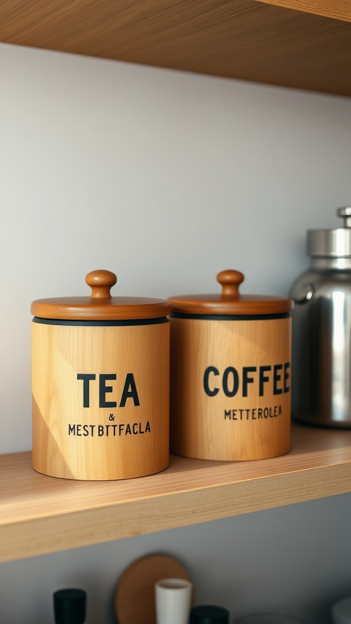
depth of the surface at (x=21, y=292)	93.9 cm
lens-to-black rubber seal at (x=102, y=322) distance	80.4 cm
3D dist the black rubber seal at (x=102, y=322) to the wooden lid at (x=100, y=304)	1.6 cm
